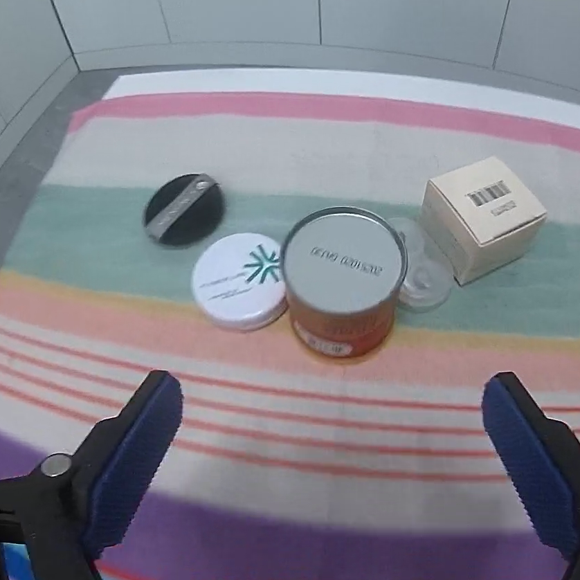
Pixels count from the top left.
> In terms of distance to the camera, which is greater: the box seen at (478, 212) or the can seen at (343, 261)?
The box is more distant.
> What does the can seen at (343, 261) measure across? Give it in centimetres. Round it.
Best guess: 5 centimetres.
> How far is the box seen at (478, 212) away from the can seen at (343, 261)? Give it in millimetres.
~83 millimetres
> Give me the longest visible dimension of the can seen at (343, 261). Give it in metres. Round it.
I'd put the can seen at (343, 261) at 0.07 metres.
